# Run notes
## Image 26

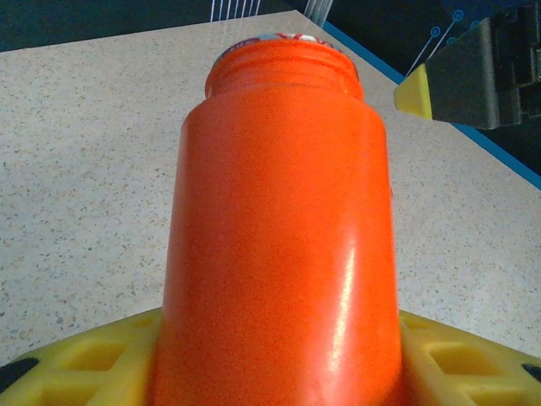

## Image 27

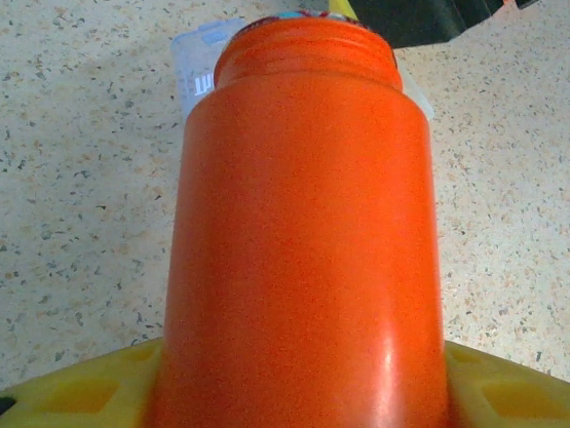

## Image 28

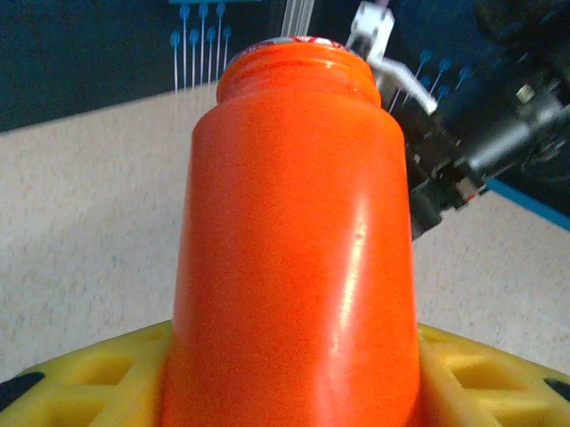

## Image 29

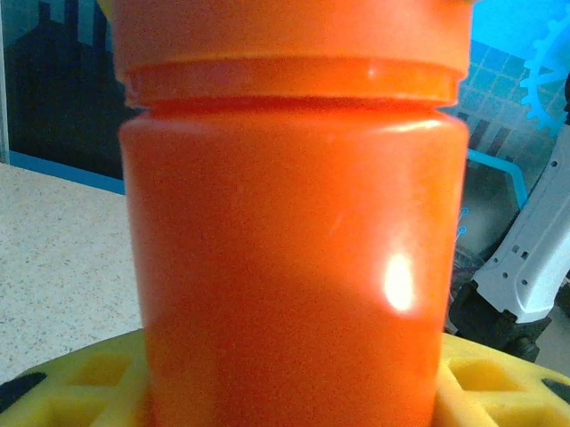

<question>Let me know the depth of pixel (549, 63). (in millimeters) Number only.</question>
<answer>564</answer>
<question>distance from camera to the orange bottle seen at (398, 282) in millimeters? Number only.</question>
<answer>49</answer>
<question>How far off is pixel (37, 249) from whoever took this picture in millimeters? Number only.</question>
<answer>431</answer>
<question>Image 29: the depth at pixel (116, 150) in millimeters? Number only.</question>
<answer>630</answer>
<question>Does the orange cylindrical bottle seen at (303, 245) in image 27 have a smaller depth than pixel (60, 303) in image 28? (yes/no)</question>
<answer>Yes</answer>
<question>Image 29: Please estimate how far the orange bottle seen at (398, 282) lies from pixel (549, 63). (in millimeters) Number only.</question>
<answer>711</answer>
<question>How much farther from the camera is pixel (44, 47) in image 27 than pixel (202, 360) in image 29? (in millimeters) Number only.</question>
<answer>120</answer>
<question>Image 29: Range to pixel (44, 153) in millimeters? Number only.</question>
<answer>633</answer>
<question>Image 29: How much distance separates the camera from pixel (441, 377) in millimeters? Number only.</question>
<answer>62</answer>
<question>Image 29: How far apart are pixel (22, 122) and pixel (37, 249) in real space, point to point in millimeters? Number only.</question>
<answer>309</answer>
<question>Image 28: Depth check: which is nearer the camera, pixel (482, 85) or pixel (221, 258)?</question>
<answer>pixel (221, 258)</answer>
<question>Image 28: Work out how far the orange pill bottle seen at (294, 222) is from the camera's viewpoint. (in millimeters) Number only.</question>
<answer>58</answer>
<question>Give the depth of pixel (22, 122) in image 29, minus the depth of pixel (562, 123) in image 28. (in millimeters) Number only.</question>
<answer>427</answer>
